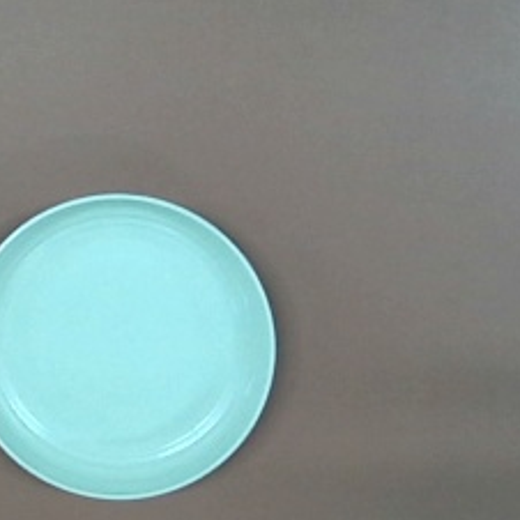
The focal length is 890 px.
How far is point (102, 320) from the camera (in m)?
0.579
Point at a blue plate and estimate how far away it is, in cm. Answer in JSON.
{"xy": [120, 339], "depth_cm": 58.1}
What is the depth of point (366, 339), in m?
0.582
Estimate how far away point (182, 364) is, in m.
0.584
